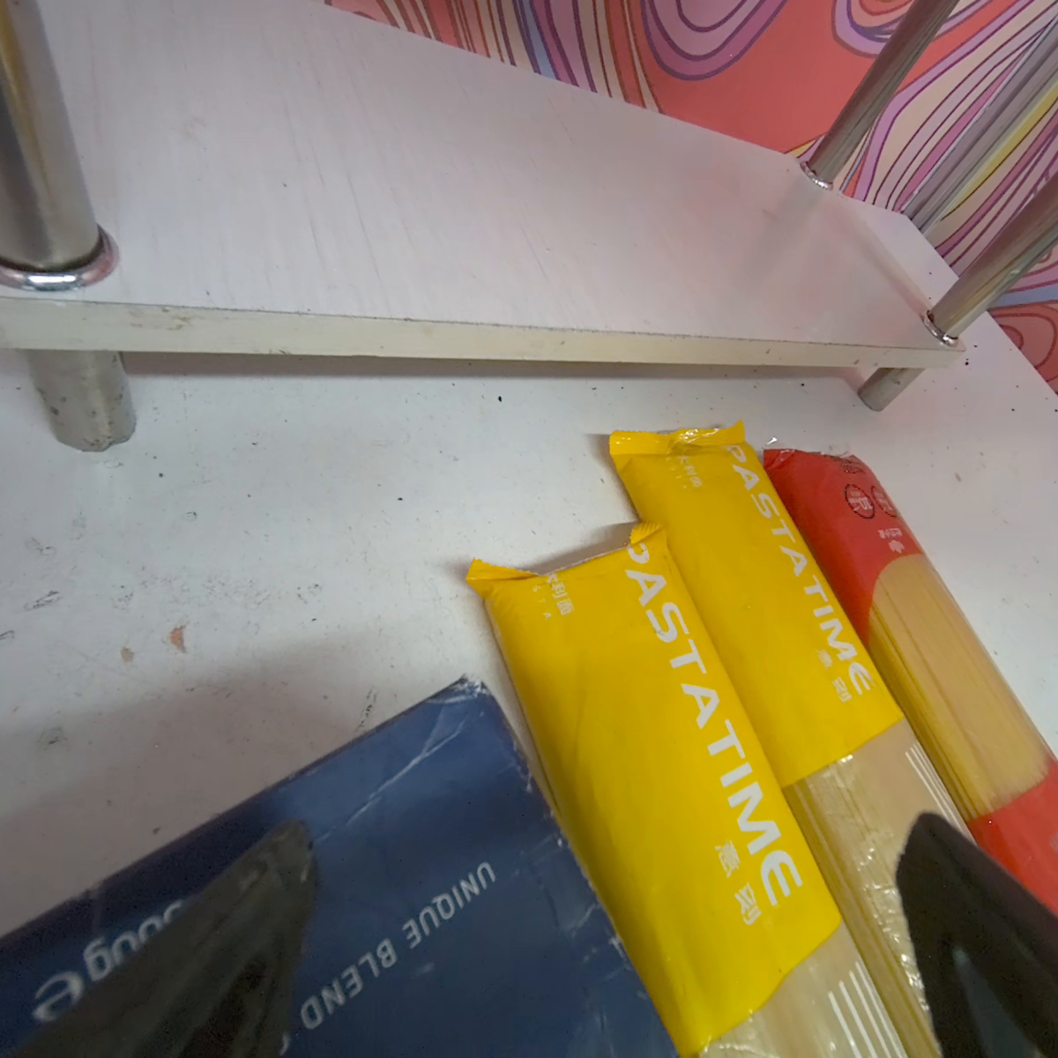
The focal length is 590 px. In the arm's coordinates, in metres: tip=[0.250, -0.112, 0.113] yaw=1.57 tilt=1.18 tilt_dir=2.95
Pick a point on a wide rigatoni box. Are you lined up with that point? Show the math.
Wide rigatoni box: pixel (393, 870)
Spot straight below the gripper: (529, 893)
Gap right in the image ≈ -0.027 m
Gap up in the image ≈ 0.002 m
Image right, in the arm's axes = (cos(yaw), sin(yaw)) = (cos(1.57), sin(1.57)) = (0.001, 1.000)
Image up, in the arm's axes = (-sin(yaw), cos(yaw)) = (-1.000, 0.001)
Move = gap right × image right + gap up × image up = -0.027 × (0.001, 1.000) + 0.002 × (-1.000, 0.001) = (-0.002, -0.027) m
New position = tip + move = (0.250, -0.112) + (-0.002, -0.027) = (0.248, -0.139) m
Distance to move = √((-0.002)² + (-0.027)²) = 0.027 m
Lined up (within 0.02 m)? 0.027 ≥ 0.02, so no
